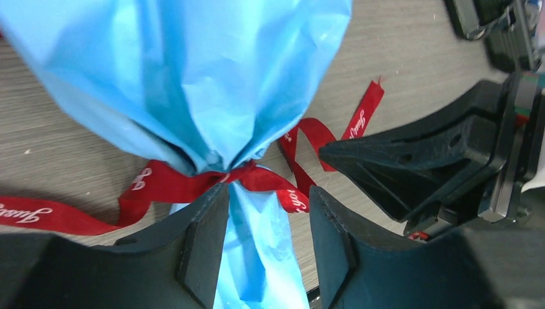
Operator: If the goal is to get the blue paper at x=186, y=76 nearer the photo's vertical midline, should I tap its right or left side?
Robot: left
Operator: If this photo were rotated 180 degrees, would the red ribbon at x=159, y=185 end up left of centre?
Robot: no
